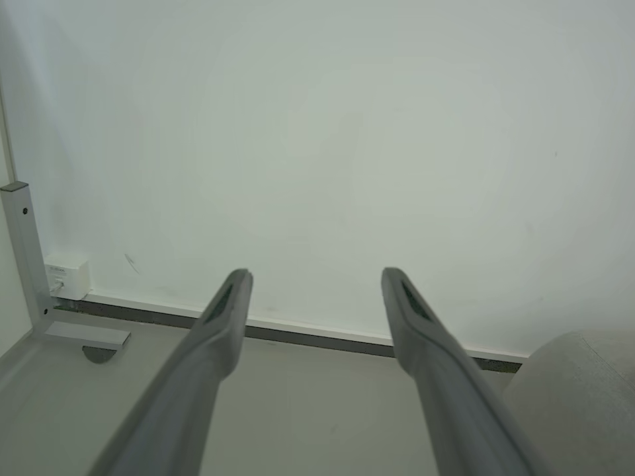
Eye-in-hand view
- Depth estimate for point 169,137, please. (Unit: mm) A rough figure will do.
- roughly 640 mm
- i need the depth for point 536,283
(Unit: mm) A rough figure will do.
- roughly 809 mm
- Point 310,34 — depth? (Unit: mm) A rough figure will do.
- roughly 579 mm
- So how far is point 310,34 from point 536,283? (Unit: mm) A rough figure will do.
- roughly 777 mm
- Find the distance between point 26,383 and the camera. (Unit: mm) A rough figure will do.
- roughly 594 mm
- How far does the camera sit from point 456,51? (Unit: mm) A rough figure will do.
- roughly 596 mm
